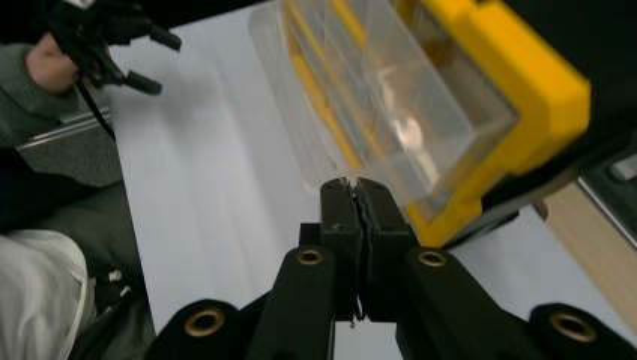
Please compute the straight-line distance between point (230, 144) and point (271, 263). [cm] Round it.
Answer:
Around 19 cm.
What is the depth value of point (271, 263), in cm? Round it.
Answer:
Around 41 cm.
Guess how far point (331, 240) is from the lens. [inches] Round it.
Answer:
Around 3 in.
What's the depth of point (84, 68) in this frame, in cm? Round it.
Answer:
Around 38 cm.
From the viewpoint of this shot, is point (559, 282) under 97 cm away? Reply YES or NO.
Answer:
YES.
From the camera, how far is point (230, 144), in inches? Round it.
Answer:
Around 20 in.
